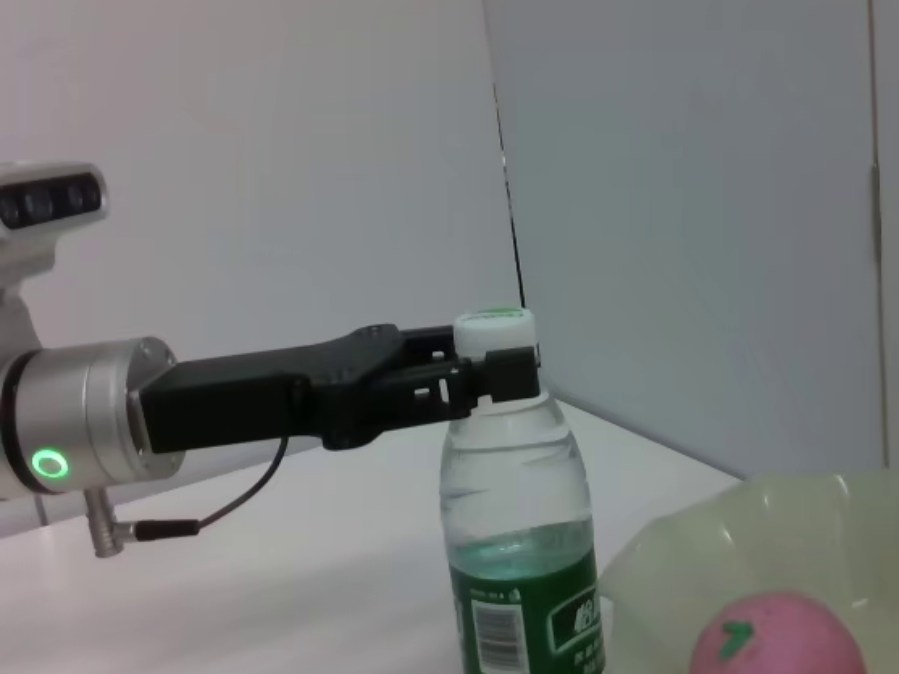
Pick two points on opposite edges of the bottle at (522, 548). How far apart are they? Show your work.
Physical span ~ 5.7 cm
Endpoints: (447, 557), (593, 541)
Apparent span = sqrt((593 - 447)**2 + (557 - 541)**2) = 147 px
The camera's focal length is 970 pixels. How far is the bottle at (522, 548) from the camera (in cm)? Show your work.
Distance = focal length * physical span / apparent span = 970 * 5.7 / 147 = 37.6 cm
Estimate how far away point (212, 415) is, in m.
0.363
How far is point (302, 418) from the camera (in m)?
0.366
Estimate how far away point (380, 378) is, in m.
0.367
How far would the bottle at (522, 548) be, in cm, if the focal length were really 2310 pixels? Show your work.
Distance = focal length * physical span / apparent span = 2310 * 5.7 / 147 = 89.6 cm
